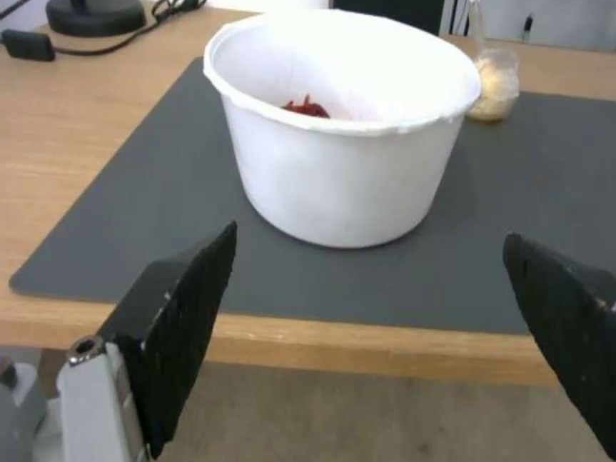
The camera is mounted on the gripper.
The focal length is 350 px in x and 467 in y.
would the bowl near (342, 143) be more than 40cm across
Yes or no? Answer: No
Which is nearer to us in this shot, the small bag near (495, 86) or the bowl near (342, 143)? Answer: The bowl
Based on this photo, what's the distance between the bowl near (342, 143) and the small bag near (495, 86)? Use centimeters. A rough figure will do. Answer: 31cm
